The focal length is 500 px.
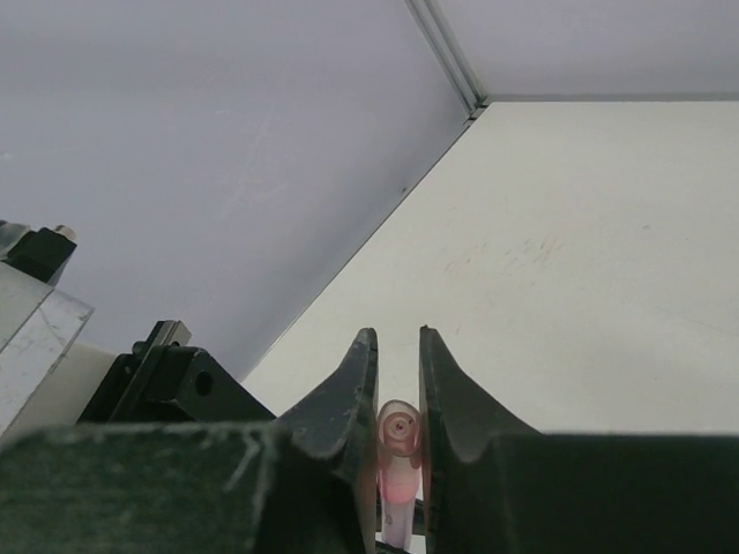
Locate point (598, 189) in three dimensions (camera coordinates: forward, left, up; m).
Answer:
(0.506, -0.241, 0.092)

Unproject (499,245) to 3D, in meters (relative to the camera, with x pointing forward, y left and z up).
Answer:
(0.540, -0.144, 0.035)

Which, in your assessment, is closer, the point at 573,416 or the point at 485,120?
the point at 573,416

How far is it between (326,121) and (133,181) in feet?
0.875

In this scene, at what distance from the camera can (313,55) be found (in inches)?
26.93

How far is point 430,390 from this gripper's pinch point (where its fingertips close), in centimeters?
5.3

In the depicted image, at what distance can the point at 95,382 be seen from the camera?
6.10 inches

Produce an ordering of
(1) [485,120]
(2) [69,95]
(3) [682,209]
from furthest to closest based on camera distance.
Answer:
1. (1) [485,120]
2. (2) [69,95]
3. (3) [682,209]

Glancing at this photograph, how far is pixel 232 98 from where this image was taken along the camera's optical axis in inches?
25.54

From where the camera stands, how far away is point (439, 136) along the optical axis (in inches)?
32.58

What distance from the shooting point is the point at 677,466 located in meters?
0.032

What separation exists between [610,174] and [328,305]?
368 millimetres

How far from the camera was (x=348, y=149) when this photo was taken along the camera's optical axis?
753 millimetres

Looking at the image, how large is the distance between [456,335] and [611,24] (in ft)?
1.293

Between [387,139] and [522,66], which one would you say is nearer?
[522,66]

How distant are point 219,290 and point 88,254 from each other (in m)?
0.165

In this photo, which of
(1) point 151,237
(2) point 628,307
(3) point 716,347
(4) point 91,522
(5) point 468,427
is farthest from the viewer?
(1) point 151,237

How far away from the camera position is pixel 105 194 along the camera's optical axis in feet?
1.994

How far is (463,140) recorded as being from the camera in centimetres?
72.9

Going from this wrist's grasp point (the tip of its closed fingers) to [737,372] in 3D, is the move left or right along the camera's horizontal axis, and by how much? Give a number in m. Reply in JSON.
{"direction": "right", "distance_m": 0.242}

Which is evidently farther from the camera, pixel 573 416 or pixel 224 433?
pixel 573 416

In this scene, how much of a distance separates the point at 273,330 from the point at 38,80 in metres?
0.417

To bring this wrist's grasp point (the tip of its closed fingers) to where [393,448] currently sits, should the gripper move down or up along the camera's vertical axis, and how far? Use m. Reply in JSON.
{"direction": "down", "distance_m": 0.021}

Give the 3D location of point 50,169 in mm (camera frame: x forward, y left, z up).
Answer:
(574, 350, 119)

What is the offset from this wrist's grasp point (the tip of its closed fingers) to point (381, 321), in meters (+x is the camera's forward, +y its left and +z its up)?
(0.421, -0.005, -0.032)

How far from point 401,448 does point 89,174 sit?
59.9cm

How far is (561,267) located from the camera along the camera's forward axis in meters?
0.469
